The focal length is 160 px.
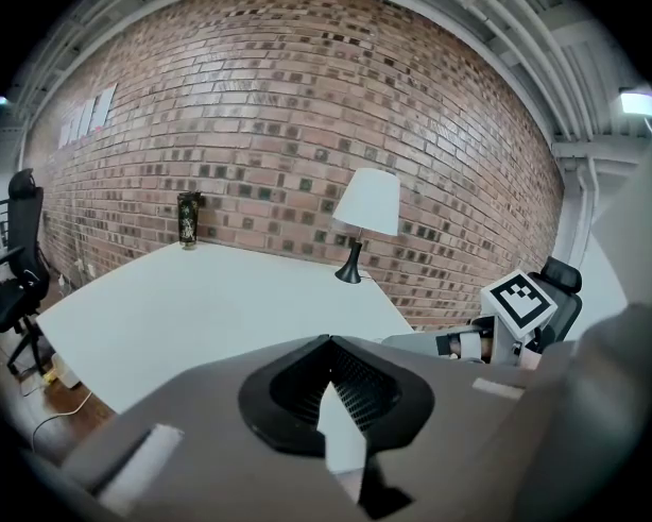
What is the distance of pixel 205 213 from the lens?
0.556 metres

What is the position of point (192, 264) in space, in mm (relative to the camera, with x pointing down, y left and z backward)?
(10, 406, -409)

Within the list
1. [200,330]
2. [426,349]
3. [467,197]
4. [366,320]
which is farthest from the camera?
[467,197]

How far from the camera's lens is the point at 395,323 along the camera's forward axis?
0.377 m

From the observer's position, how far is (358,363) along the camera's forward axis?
2.99 inches

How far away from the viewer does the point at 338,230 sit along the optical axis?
2.088 ft

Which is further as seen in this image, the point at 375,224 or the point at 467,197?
the point at 467,197

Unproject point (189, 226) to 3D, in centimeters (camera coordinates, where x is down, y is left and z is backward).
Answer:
(-12.7, 51.4, -49.3)

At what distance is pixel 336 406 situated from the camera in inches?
6.63

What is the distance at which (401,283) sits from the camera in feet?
2.474

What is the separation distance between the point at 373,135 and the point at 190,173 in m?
0.753

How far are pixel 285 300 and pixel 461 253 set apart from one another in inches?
37.19

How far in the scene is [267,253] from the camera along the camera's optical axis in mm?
639

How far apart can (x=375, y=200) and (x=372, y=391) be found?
0.441 meters

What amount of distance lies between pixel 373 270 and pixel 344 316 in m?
0.391

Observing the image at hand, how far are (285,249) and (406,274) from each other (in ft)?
1.914

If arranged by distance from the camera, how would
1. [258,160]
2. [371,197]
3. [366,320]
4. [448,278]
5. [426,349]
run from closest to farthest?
[426,349] < [366,320] < [371,197] < [258,160] < [448,278]

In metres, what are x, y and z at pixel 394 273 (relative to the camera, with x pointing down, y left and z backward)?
(0.062, -0.328, -0.731)

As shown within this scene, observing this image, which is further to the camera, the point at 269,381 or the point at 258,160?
the point at 258,160

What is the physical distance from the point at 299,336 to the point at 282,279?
0.754 feet

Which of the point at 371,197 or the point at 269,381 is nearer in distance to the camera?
the point at 269,381

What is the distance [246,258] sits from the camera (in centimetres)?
54.4

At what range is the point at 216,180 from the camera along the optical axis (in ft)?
1.710
